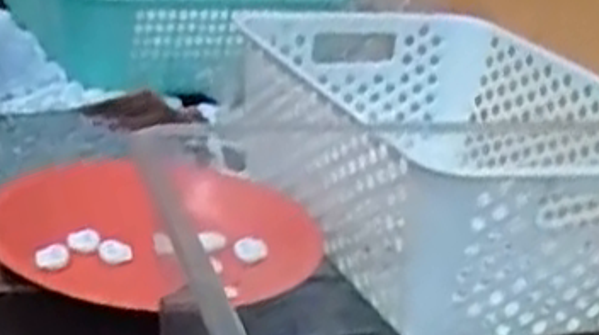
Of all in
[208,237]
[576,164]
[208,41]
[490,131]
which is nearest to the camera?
[576,164]

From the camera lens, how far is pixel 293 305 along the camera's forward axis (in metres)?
0.664

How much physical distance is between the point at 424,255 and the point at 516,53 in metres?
0.323

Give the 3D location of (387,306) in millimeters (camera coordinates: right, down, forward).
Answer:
(48, 77, 649)

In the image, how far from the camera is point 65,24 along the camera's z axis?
107.8 centimetres

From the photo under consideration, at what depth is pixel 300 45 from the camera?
0.877 meters

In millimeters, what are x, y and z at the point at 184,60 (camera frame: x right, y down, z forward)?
(-100, -93, 1016)

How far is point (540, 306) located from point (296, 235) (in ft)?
0.512

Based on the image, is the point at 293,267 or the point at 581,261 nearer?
the point at 581,261

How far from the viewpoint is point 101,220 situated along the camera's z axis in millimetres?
725

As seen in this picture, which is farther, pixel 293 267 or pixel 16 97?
pixel 16 97

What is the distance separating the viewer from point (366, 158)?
25.72 inches

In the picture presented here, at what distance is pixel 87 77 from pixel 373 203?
45.1 centimetres

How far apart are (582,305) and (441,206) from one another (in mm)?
117

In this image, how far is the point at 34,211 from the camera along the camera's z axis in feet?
2.367

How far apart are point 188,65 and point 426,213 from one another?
0.453m

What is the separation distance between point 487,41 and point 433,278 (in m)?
0.323

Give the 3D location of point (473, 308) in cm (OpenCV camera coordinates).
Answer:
(9.4, 7.6, 63.8)

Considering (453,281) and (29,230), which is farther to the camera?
(29,230)

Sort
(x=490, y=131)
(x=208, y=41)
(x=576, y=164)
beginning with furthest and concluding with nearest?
(x=208, y=41) > (x=490, y=131) > (x=576, y=164)

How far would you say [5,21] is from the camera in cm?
115.7

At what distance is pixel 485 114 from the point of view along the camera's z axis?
0.917m

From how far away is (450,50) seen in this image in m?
0.918
